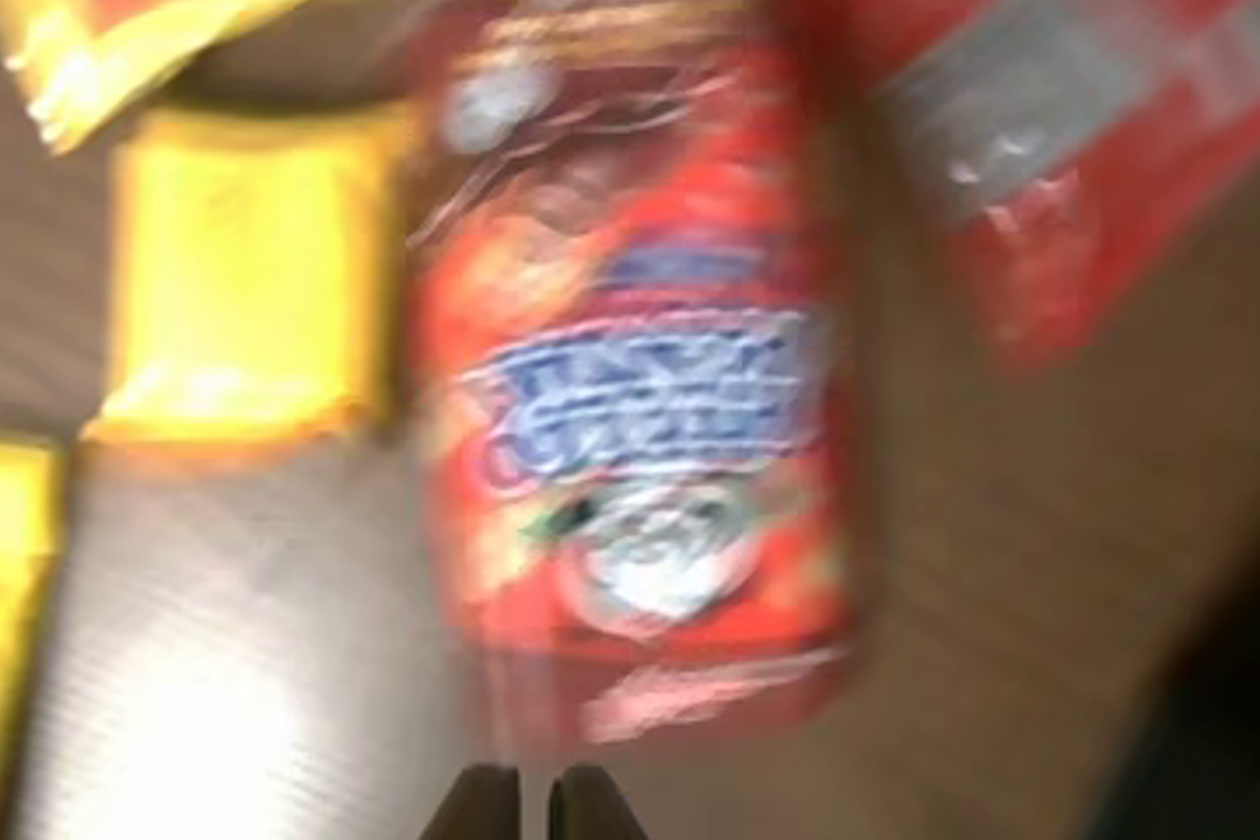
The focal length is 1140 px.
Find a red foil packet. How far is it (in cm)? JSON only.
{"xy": [631, 404], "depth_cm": 20.6}
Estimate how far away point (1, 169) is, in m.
0.250
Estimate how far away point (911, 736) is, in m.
0.256
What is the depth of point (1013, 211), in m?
0.240
